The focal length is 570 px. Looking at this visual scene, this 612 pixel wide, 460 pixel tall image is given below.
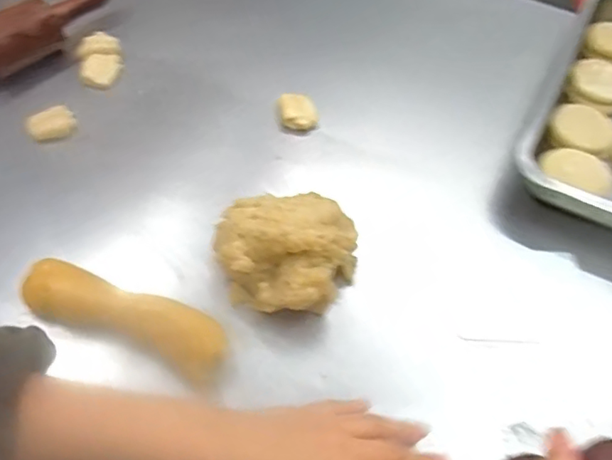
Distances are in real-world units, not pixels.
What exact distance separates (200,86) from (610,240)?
439 millimetres

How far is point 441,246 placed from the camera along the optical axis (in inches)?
20.40

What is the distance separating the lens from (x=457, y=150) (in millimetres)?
569

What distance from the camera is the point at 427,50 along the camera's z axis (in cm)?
65.1

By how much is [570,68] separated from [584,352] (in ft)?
1.05

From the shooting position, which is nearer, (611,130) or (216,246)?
(216,246)

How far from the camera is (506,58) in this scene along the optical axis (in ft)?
2.04

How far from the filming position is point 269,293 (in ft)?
1.44

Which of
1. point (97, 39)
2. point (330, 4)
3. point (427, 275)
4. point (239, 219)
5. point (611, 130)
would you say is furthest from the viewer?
point (330, 4)

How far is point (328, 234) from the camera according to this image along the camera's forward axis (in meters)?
0.45

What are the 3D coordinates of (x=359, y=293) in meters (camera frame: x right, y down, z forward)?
(0.045, 0.053, 0.483)

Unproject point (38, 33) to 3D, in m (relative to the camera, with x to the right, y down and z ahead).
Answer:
(-0.293, -0.215, 0.609)

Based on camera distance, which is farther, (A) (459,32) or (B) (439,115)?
(A) (459,32)

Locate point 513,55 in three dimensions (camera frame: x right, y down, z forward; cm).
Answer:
(22.3, -18.7, 62.2)

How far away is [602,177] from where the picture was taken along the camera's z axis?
21.44 inches

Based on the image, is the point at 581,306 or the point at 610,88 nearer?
the point at 581,306

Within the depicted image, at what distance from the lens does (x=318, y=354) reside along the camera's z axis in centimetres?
44.9

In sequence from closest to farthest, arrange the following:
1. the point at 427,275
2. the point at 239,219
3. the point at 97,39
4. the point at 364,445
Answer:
the point at 364,445, the point at 239,219, the point at 427,275, the point at 97,39

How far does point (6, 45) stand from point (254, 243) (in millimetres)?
381

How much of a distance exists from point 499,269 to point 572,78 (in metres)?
0.25

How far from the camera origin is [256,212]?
450 mm

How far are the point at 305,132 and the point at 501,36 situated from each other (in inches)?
10.11
